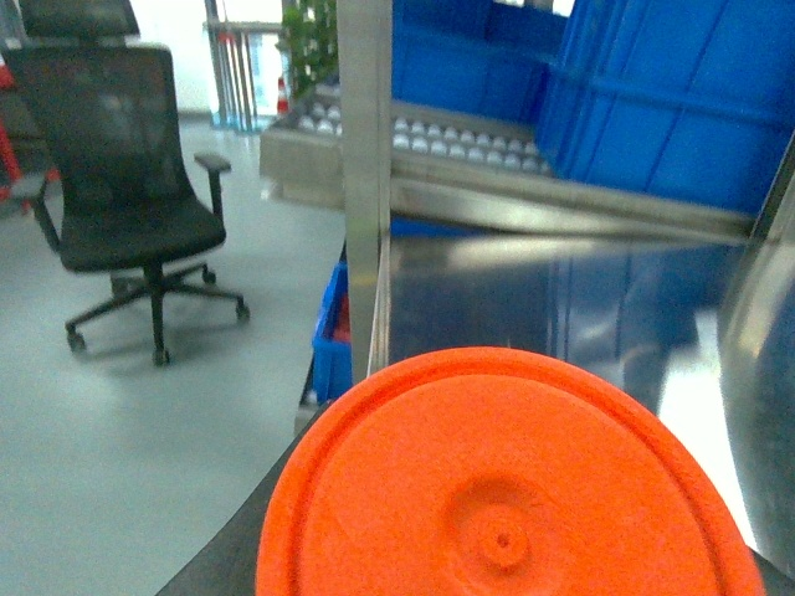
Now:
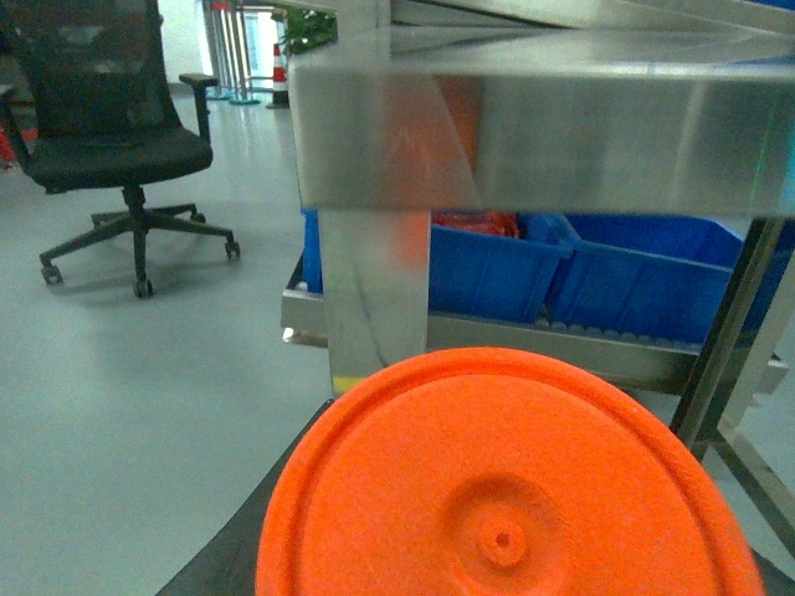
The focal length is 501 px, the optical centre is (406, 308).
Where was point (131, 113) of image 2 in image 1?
[148, 187]
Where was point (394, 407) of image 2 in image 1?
moved
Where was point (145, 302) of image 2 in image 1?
[163, 369]
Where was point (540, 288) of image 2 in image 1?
hidden
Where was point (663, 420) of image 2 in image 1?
hidden
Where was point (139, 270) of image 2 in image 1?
[158, 338]
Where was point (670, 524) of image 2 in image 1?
on the gripper
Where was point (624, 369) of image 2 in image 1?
hidden
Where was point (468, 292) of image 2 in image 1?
hidden
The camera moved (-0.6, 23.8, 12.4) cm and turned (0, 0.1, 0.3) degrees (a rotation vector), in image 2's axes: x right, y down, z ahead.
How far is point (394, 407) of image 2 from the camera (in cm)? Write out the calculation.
In image 1: it moved, so can't triangulate
Depth by eye ≈ 7.3 cm
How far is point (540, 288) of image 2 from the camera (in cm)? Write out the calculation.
In image 1: hidden, so can't triangulate
Depth by eye ≈ 92.5 cm
